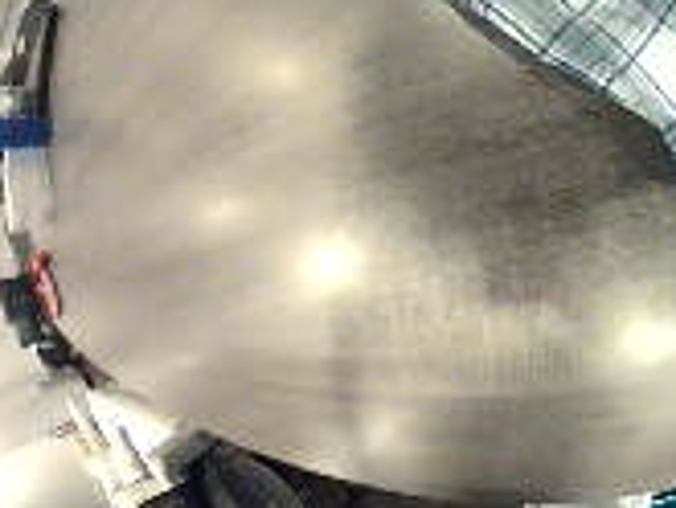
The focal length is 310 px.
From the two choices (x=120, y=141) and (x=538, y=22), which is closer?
(x=538, y=22)

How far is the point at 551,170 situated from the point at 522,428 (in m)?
0.151

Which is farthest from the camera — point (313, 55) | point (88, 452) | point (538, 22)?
point (88, 452)

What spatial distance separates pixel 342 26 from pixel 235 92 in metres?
0.097

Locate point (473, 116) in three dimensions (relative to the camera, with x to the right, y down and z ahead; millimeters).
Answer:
(70, -71, 144)

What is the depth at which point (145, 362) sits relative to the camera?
39.0 cm

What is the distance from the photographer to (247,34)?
0.201m

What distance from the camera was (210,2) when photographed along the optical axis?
21.4 cm

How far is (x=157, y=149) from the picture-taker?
0.279m

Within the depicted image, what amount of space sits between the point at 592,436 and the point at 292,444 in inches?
9.70

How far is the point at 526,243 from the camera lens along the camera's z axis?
143mm

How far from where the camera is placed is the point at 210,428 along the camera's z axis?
0.333 m

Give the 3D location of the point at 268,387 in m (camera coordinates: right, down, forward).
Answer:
(-0.063, 0.120, 0.258)

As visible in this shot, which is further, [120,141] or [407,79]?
[120,141]

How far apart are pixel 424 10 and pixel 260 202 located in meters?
0.166

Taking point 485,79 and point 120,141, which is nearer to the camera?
point 485,79

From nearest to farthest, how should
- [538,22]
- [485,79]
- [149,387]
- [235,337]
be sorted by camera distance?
[538,22], [485,79], [235,337], [149,387]

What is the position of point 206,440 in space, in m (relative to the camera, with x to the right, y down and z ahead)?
(-0.611, 0.869, 1.210)

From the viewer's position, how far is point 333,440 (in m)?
0.232

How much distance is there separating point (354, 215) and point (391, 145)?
0.047m

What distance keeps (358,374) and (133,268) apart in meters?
0.322

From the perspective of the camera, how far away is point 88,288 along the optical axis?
480mm

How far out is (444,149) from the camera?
155 mm
